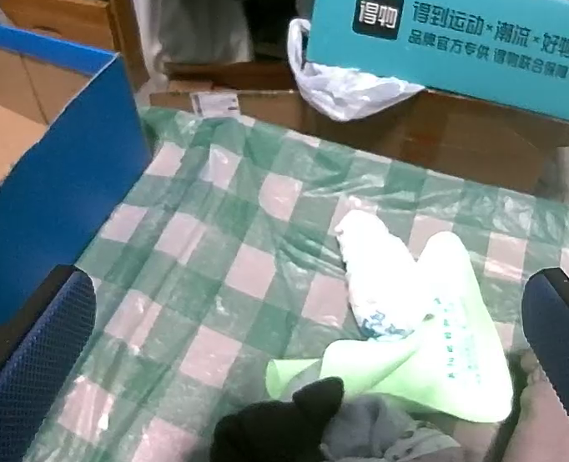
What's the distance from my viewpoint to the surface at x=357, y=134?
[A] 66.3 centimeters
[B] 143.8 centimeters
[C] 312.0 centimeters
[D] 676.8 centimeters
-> [A] 66.3 centimeters
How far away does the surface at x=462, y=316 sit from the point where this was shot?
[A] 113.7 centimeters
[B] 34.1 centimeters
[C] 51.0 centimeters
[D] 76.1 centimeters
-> [B] 34.1 centimeters
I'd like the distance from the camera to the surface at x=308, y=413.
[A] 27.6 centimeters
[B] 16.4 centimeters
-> [A] 27.6 centimeters
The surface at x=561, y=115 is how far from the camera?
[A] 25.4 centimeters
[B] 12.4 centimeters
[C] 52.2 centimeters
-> [C] 52.2 centimeters
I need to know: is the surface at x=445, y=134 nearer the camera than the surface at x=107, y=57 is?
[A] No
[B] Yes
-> [A] No
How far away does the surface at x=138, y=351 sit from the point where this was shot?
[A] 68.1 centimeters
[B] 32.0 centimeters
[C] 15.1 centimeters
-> [B] 32.0 centimeters
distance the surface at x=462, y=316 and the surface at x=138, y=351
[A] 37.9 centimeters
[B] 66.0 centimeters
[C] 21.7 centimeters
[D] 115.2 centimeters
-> [C] 21.7 centimeters
